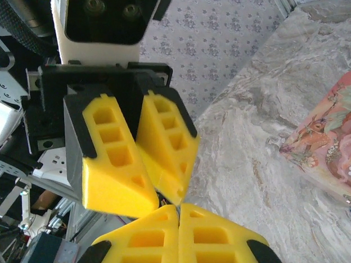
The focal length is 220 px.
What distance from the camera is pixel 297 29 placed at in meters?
0.653

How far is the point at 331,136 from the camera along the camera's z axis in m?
0.308

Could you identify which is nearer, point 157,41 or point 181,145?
point 181,145

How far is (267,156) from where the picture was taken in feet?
1.543

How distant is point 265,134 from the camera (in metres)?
0.508

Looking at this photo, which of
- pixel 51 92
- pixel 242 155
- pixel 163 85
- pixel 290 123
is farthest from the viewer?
pixel 242 155

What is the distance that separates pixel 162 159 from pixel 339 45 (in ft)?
1.924

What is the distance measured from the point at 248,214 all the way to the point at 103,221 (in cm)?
57.4

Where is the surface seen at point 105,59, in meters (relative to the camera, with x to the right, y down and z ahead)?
(-0.045, -0.046, 0.141)

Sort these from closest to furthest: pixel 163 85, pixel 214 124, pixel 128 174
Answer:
1. pixel 128 174
2. pixel 163 85
3. pixel 214 124

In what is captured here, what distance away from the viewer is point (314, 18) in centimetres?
62.6

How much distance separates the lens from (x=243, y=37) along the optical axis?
0.793 m

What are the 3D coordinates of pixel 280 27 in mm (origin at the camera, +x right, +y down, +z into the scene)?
(349, -345, 725)

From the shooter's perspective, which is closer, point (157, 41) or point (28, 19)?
point (28, 19)

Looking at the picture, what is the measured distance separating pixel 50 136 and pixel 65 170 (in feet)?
1.044

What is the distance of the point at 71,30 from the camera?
4.50 inches

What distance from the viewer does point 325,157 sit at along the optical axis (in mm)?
297

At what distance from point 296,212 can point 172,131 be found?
345 millimetres

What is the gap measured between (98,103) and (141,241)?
7.0 cm

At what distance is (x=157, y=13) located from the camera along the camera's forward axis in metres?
0.123

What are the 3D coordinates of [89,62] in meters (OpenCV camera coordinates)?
(-0.056, -0.045, 0.143)

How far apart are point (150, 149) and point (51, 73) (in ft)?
0.216
